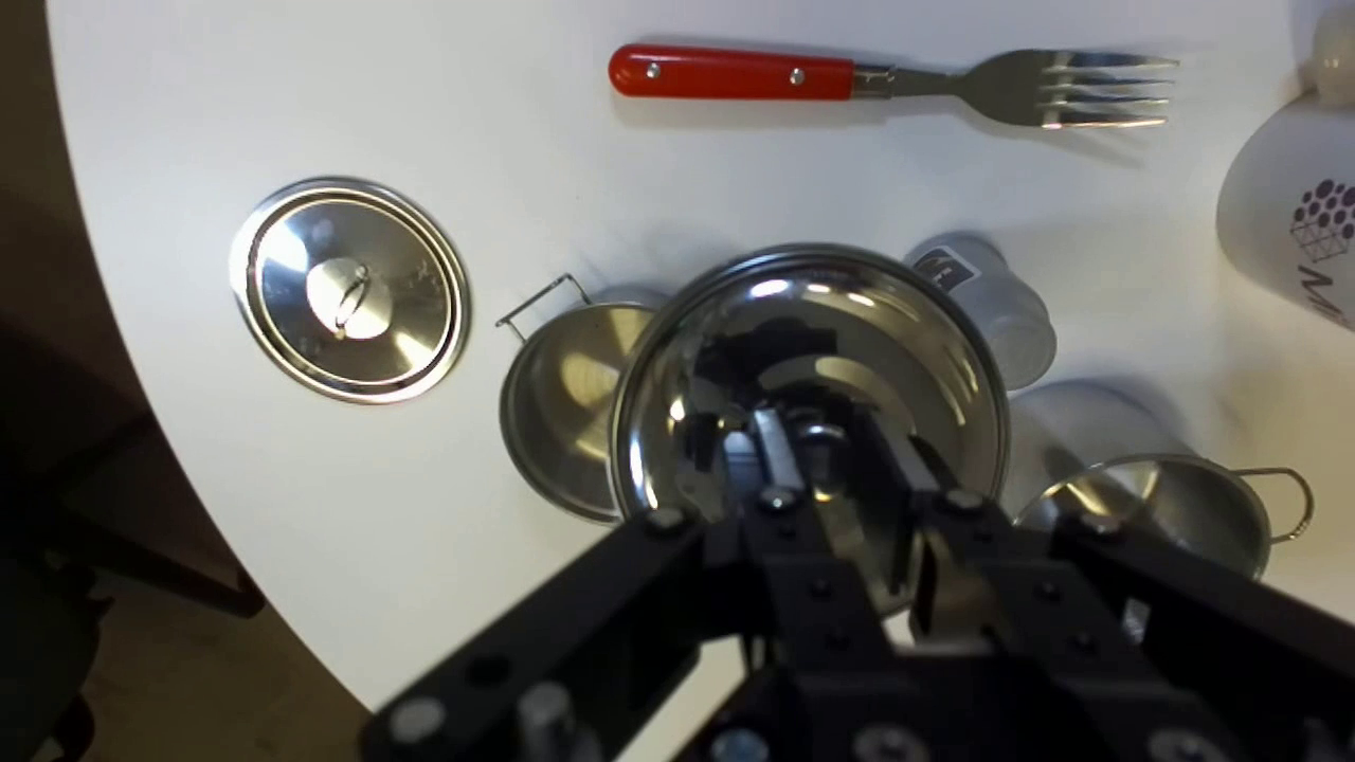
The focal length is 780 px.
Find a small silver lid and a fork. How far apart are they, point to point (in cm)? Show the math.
Small silver lid: pixel (345, 268), depth ≈ 32.6 cm
Fork: pixel (1032, 88), depth ≈ 28.2 cm
Gap in the image plane ≈ 27.5 cm
Depth gap = 32.6 - 28.2 = 4.4 cm
Distance = sqrt(gap in the image plane^2 + depth gap^2) = sqrt(27.5^2 + 4.4^2) = 27.8 cm
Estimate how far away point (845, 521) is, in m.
0.161
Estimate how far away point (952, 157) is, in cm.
29.8
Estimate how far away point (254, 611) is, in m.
1.417
